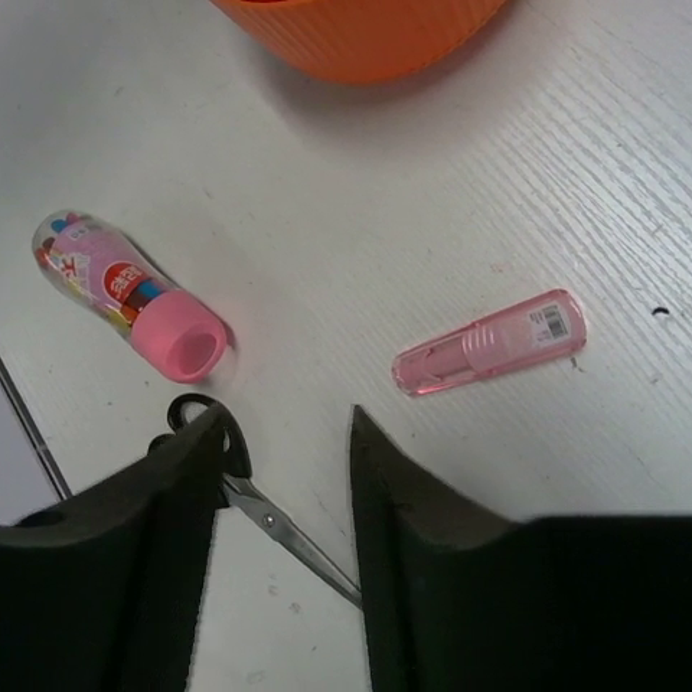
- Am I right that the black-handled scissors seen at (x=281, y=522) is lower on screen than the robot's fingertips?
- Yes
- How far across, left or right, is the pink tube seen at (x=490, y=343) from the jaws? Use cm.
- Right 8.3 cm
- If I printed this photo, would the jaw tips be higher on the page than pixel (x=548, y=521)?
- Yes
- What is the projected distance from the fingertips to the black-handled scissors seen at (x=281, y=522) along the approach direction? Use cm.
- 4.0 cm
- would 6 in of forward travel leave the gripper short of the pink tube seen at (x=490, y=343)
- No
